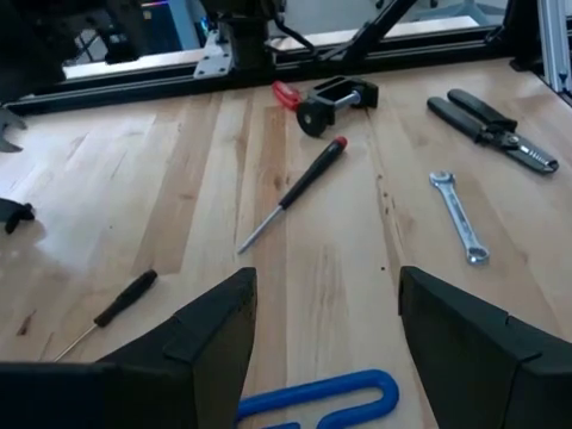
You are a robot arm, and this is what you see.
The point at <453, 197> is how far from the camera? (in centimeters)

roughly 33.1 centimeters

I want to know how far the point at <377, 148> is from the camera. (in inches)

roughly 15.8 inches

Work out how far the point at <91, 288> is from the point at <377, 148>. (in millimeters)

roughly 297 millimeters

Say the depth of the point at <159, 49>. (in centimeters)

roughly 214.7 centimeters

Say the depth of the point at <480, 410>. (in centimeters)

roughly 6.6 centimeters

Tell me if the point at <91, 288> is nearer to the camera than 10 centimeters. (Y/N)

N

